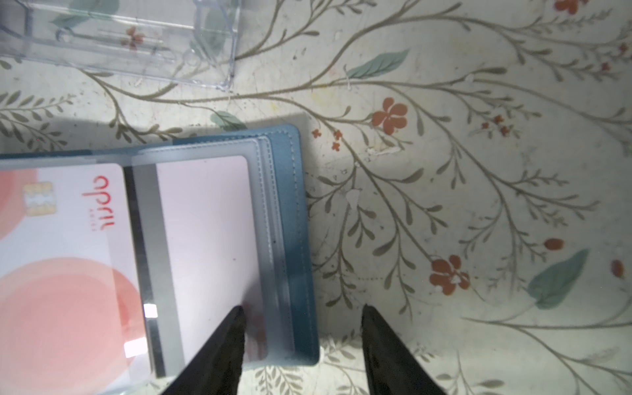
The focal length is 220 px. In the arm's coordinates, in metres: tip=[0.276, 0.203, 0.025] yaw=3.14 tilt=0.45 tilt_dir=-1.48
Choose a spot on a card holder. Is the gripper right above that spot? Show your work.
Card holder: pixel (295, 222)
Going straight down, the gripper lands at: (302, 312)
Error right in the picture ≈ -0.003 m
Error up in the picture ≈ 0.038 m
Picture right, in the arm's axes = (cos(yaw), sin(yaw)) = (cos(3.14), sin(3.14)) = (-1.000, 0.002)
Picture up, in the arm's axes = (-sin(yaw), cos(yaw)) = (-0.002, -1.000)
Move = error right · picture right + error up · picture up = -0.003 · (-1.000, 0.002) + 0.038 · (-0.002, -1.000) = (0.003, -0.038) m
New position = tip + move = (0.276, 0.203) + (0.003, -0.038) = (0.279, 0.165) m
Length of the move = √(0.003² + (-0.038)²) = 0.038 m
Lined up (within 0.02 m)? 0.038 ≥ 0.02, so no
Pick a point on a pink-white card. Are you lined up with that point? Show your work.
Pink-white card: pixel (62, 273)
Going straight down, the gripper lands at: (302, 312)
Error right in the picture ≈ -0.090 m
Error up in the picture ≈ 0.022 m
Picture right, in the arm's axes = (cos(yaw), sin(yaw)) = (cos(3.14), sin(3.14)) = (-1.000, 0.002)
Picture up, in the arm's axes = (-sin(yaw), cos(yaw)) = (-0.002, -1.000)
Move = error right · picture right + error up · picture up = -0.090 · (-1.000, 0.002) + 0.022 · (-0.002, -1.000) = (0.090, -0.022) m
New position = tip + move = (0.276, 0.203) + (0.090, -0.022) = (0.366, 0.181) m
Length of the move = √(0.090² + (-0.022)²) = 0.093 m
Lined up (within 0.02 m)? 0.093 ≥ 0.02, so no
